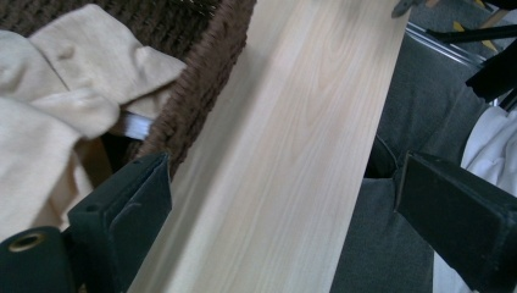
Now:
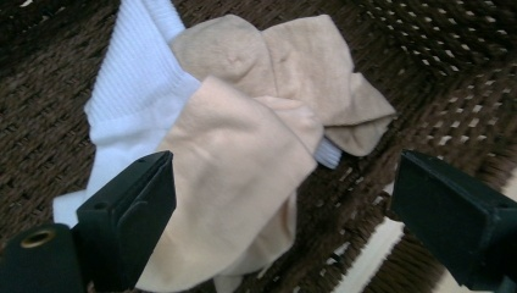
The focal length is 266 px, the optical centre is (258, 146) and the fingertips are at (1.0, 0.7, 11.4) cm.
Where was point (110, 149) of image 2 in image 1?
out of view
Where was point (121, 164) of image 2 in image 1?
out of view
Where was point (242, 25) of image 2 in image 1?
[3, 36]
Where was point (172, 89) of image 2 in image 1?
out of view
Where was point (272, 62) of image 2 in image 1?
[49, 62]
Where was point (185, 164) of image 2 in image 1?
out of view
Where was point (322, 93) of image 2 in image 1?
[111, 75]
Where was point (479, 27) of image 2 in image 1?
out of view
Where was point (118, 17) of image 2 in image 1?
out of view
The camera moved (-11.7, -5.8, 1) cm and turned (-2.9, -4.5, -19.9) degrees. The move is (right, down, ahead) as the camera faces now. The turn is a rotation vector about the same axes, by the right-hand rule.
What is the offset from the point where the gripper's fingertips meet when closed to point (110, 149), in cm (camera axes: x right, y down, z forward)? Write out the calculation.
Same point in image 1: out of view, so can't triangulate
Estimated depth ≈ 17.6 cm
Right of the camera = (x - centre x) · depth / focal length = (110 - 258) · 17.6 / 266 = -9.8 cm
Down from the camera = (y - centre y) · depth / focal length = (149 - 146) · 17.6 / 266 = 0.2 cm
From the fingertips = (right, down, depth) - fingertips = (-9.8, 0.2, 17.6) - (1.0, 0.7, 11.4) = (-10.8, -0.5, 6.2) cm
Is that point where the fingertips would close? no
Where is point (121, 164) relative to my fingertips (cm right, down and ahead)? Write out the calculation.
Same point in image 1: out of view, so can't triangulate
Estimated depth ≈ 17.8 cm
Right of the camera = (x - centre x) · depth / focal length = (121 - 258) · 17.8 / 266 = -9.2 cm
Down from the camera = (y - centre y) · depth / focal length = (164 - 146) · 17.8 / 266 = 1.2 cm
From the fingertips = (right, down, depth) - fingertips = (-9.2, 1.2, 17.8) - (1.0, 0.7, 11.4) = (-10.2, 0.5, 6.4) cm
Is that point where the fingertips would close? no
